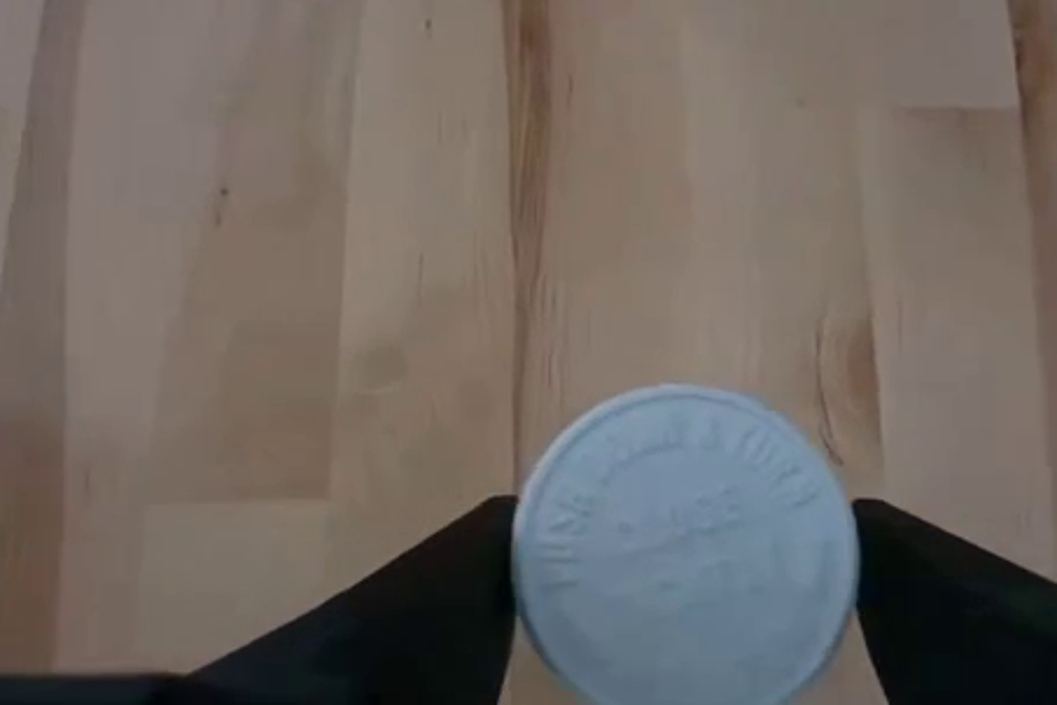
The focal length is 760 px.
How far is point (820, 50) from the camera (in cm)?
21.3
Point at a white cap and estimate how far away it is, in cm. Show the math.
Pixel: (682, 521)
Endpoints: (566, 677), (803, 439)
Size in the image = sqrt((803 - 566)^2 + (677 - 439)^2) = 336 px
Physical size ≈ 4.3 cm
Distance from the camera = focal length * physical size / size in the image = 760 * 4.3 / 336 = 9.7 cm
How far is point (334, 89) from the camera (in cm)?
21.2
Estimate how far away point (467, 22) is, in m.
0.216
